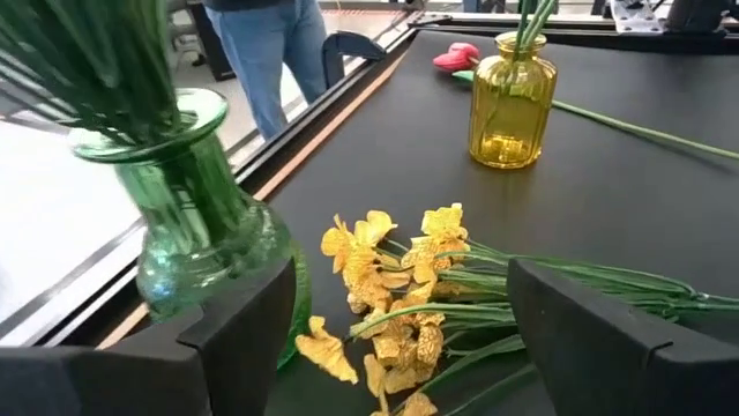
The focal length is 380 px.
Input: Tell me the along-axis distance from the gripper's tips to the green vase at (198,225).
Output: 3.4 cm
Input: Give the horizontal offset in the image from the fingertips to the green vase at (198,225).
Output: left 7.6 cm
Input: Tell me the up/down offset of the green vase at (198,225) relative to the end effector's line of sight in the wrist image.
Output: up 0.2 cm
